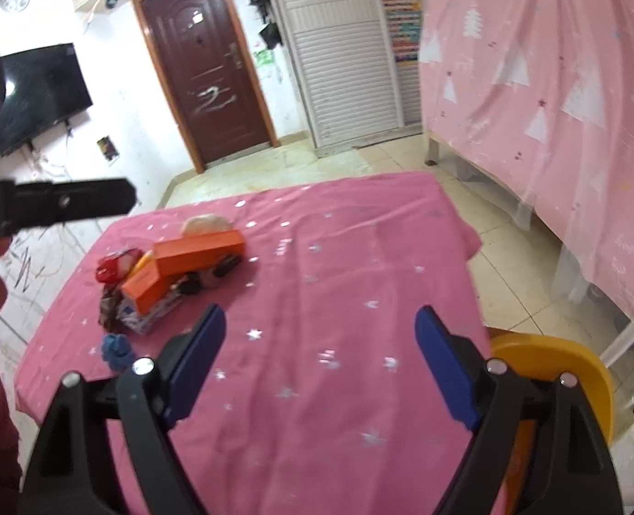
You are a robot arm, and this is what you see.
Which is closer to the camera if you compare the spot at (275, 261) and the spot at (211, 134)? spot at (275, 261)
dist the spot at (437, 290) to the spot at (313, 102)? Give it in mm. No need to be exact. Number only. 2047
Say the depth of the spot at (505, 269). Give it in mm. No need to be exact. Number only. 1017
